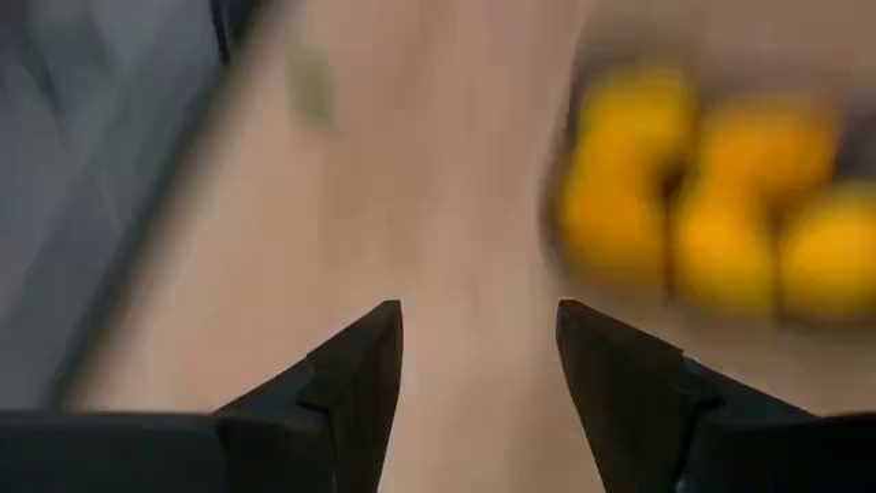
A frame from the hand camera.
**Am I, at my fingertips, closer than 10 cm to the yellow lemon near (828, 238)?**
no

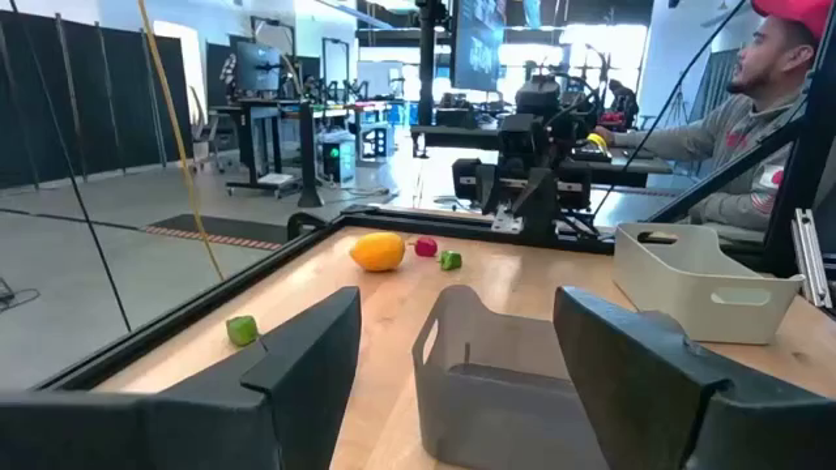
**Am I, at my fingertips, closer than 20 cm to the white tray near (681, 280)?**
no

